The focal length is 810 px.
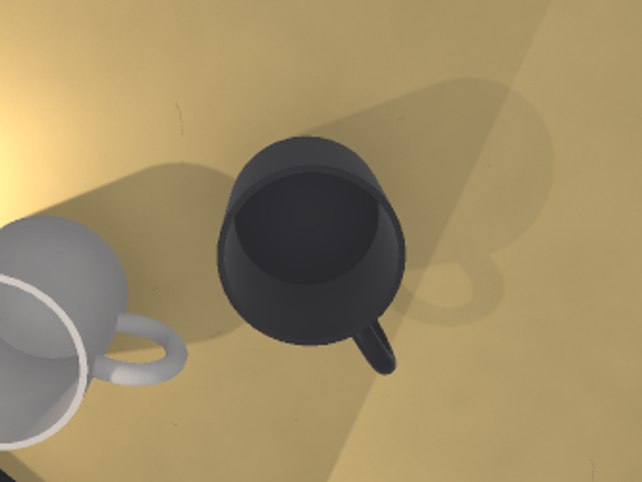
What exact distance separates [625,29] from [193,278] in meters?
0.24

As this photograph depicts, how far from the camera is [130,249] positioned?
40.7 centimetres

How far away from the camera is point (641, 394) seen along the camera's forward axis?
1.452ft

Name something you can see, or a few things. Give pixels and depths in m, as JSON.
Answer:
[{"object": "mug", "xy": [313, 247], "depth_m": 0.407}]

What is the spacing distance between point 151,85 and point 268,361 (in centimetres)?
15.2

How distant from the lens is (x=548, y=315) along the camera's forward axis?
1.402 ft

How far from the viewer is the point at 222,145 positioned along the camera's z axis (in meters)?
0.40

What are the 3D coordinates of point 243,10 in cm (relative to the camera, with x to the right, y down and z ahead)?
(-3.6, -10.6, 37.9)

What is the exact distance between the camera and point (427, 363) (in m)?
0.43

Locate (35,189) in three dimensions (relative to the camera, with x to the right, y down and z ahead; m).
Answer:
(-0.139, -0.025, 0.397)

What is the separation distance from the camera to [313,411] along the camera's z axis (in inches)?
17.19

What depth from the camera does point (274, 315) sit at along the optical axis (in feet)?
1.18

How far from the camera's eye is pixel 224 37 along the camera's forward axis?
0.38 meters
